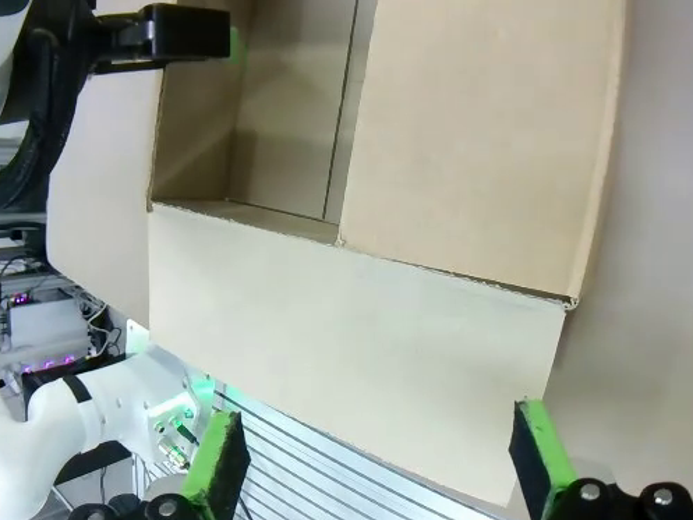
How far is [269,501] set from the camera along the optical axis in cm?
69.1

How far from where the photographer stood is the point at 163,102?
1.291ft

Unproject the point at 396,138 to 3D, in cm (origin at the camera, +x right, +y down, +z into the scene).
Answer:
(2.4, -5.8, 23.6)

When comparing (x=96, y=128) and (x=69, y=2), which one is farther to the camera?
(x=96, y=128)

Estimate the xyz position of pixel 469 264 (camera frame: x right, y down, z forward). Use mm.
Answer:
(59, 2, 238)

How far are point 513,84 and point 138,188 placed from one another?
1.598ft

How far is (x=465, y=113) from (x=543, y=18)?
6.2 centimetres

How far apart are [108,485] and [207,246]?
258.6 centimetres

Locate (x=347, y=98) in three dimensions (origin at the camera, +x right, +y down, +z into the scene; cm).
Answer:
(0.1, -13.5, 40.6)

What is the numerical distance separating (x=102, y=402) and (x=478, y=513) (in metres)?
0.51

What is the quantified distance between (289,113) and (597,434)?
367 millimetres

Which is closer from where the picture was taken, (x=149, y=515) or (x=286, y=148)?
(x=149, y=515)

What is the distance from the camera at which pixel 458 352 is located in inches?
10.79

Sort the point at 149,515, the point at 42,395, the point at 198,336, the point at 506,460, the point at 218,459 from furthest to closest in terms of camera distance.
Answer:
the point at 42,395 → the point at 198,336 → the point at 506,460 → the point at 218,459 → the point at 149,515

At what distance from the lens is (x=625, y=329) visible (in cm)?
30.6

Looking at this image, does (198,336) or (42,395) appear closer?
(198,336)

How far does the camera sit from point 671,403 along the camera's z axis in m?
0.29

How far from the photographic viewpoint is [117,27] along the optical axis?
22.1 cm

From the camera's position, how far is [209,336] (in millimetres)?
391

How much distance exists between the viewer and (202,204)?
0.44 meters

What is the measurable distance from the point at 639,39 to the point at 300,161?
11.49 inches

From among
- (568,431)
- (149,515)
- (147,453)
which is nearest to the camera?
(149,515)

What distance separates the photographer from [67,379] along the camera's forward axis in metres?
0.62
